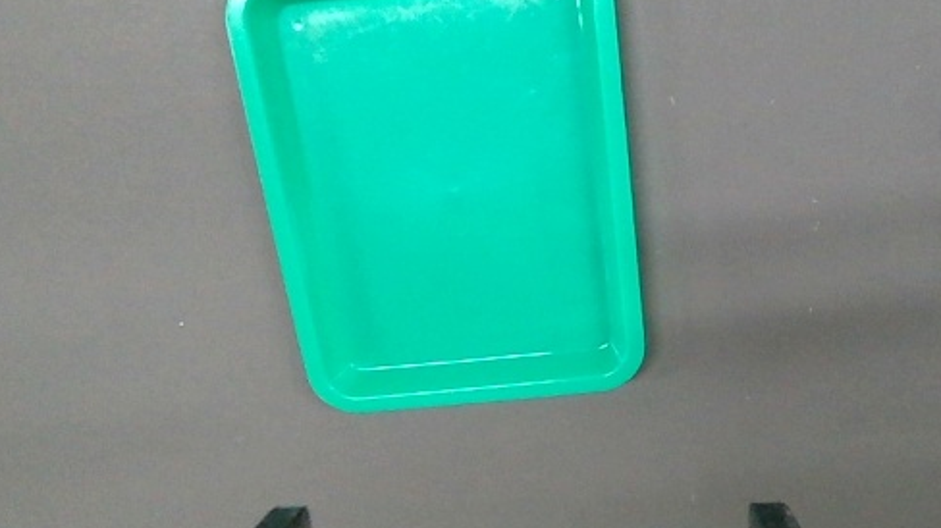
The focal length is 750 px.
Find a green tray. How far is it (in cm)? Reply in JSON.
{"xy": [430, 89], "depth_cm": 54.3}
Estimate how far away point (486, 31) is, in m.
0.53
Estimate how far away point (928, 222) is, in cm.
56.8
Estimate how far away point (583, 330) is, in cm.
59.5
